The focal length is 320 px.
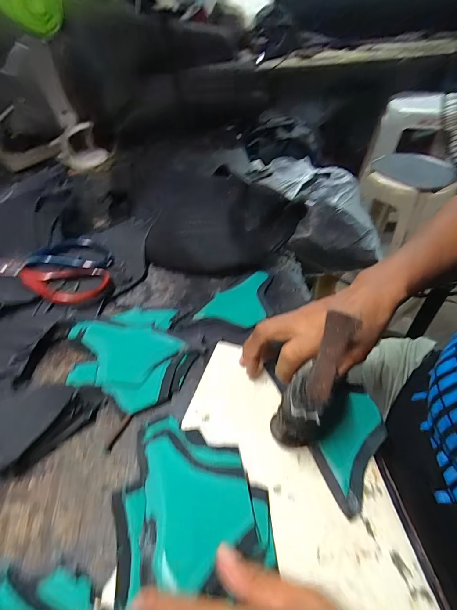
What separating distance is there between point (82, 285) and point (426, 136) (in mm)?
1823

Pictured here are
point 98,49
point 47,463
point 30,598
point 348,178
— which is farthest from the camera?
point 348,178

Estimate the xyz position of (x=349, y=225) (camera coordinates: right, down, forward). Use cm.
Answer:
(32.6, -21.4, 84.8)

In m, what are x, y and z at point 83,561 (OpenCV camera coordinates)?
(-0.112, 0.198, 0.252)

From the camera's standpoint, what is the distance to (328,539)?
0.230 meters

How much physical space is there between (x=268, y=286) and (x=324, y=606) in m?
0.325

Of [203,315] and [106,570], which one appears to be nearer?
[106,570]

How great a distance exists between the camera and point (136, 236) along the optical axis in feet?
1.562

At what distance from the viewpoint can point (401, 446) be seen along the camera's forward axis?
1.317 ft

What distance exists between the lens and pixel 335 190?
868 millimetres

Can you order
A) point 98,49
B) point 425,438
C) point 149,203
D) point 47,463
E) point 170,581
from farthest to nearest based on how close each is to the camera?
point 98,49
point 149,203
point 425,438
point 47,463
point 170,581

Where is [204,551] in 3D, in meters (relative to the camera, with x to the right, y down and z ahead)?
(-0.016, 0.165, 0.216)

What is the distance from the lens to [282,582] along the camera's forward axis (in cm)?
18.0

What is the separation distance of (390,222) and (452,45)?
0.780 meters

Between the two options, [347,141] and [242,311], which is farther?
[347,141]

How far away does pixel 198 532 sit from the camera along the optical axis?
0.737 feet

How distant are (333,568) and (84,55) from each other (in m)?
0.863

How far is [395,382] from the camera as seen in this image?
0.389 metres

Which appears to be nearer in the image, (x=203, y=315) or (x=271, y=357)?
(x=271, y=357)

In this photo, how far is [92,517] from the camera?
27.3 centimetres

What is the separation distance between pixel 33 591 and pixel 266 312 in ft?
1.046

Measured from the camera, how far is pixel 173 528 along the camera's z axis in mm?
227

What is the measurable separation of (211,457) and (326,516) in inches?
3.81
